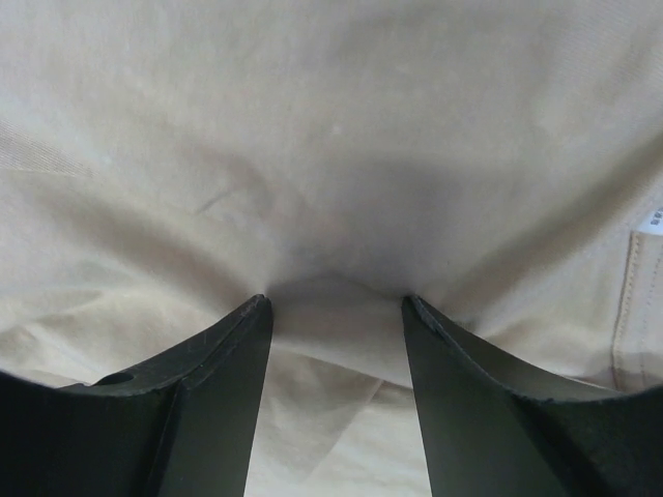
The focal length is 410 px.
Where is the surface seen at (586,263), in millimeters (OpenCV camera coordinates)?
(85, 3, 138)

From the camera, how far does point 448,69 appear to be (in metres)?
0.113

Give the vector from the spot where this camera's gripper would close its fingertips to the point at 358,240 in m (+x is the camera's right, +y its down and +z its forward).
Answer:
(0.008, -0.023, -0.007)

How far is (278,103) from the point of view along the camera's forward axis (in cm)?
12.3

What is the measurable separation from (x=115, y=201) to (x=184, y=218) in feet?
0.080

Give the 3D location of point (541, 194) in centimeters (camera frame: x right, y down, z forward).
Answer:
(6.4, -1.9, 12.8)

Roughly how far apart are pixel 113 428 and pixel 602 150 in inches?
5.41

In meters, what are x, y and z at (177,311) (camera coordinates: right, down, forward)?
(-0.065, 0.022, 0.162)

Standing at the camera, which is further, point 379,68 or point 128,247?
point 128,247

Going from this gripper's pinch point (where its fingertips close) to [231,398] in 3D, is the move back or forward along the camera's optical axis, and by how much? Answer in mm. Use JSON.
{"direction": "back", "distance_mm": 54}

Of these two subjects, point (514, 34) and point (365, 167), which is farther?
point (365, 167)

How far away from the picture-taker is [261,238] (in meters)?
0.146

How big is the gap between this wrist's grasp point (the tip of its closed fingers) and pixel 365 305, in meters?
0.013

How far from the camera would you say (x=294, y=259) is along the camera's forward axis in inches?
5.86

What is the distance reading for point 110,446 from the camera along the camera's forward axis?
0.052 m

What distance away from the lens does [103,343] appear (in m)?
0.172

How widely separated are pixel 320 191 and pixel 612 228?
0.315ft

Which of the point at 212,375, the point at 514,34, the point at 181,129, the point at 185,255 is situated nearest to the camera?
the point at 212,375

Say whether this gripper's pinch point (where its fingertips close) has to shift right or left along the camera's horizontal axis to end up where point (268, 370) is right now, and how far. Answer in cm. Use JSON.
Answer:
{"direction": "left", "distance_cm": 3.0}

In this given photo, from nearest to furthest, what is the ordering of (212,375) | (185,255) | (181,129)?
(212,375), (181,129), (185,255)

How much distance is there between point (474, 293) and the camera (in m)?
0.148

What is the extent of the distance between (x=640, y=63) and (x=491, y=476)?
0.366 feet

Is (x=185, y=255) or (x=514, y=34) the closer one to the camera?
(x=514, y=34)

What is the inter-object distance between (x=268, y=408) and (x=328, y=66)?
0.491 ft

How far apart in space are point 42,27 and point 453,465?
0.159m

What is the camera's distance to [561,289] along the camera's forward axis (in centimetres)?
14.4

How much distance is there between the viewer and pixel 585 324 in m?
0.149
